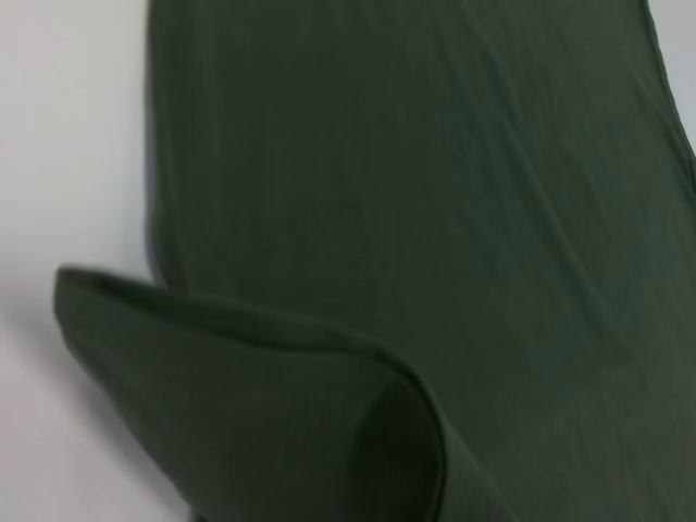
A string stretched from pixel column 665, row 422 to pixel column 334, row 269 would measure 0.259m.
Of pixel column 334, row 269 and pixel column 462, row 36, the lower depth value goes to pixel column 334, row 269.
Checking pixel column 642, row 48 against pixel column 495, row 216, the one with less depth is pixel column 495, row 216.
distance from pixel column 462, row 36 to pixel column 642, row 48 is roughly 0.280m
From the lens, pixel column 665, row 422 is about 0.420m away.
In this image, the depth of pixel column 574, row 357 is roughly 0.387m.
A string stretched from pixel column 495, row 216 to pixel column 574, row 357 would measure 0.093m.
